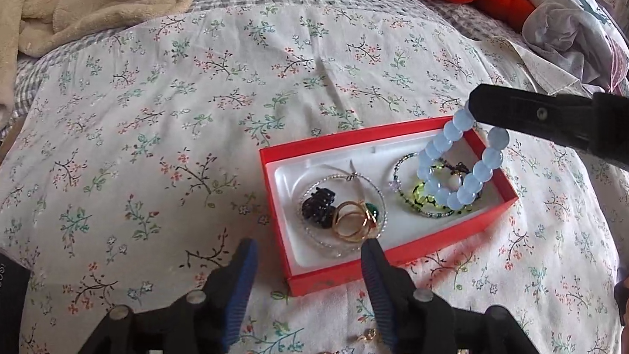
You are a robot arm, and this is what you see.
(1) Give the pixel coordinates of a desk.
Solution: not visible
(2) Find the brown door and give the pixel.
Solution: not in this picture
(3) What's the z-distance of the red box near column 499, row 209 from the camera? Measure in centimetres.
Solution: about 15.8 cm
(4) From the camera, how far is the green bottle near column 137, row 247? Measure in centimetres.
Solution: no green bottle in view
